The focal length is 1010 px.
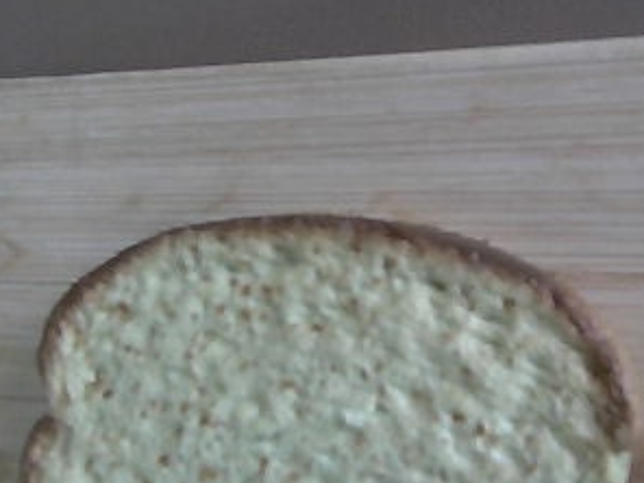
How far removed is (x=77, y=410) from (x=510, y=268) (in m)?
0.078

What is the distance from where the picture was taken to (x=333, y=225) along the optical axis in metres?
0.159

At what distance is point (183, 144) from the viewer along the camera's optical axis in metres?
0.193

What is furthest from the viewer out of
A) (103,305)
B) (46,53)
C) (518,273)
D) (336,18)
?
(46,53)

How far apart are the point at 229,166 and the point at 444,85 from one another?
4.3 cm

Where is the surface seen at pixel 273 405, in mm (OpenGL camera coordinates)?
(-8, -26, -162)

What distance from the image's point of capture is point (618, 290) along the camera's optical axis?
0.519 ft

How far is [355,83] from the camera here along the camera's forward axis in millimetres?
179

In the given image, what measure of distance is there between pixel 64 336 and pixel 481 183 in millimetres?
76

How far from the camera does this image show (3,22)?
23.3cm

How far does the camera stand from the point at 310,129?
18.2 centimetres

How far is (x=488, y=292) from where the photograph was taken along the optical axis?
0.487 feet

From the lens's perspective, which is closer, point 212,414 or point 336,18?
point 212,414

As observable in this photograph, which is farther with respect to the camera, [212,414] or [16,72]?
[16,72]

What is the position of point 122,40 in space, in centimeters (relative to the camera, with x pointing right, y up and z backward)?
(-4.2, 4.3, -22.0)

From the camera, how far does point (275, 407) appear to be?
162 mm

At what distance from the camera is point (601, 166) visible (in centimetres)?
16.0

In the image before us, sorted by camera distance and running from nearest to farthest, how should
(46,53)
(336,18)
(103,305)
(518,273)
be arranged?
(518,273) → (103,305) → (336,18) → (46,53)

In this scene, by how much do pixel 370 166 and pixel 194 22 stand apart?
59 millimetres

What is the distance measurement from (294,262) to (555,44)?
0.057 meters

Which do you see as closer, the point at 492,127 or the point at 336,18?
the point at 492,127

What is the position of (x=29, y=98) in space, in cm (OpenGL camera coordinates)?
(-5.8, 2.8, -20.7)

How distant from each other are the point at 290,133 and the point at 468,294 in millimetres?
52
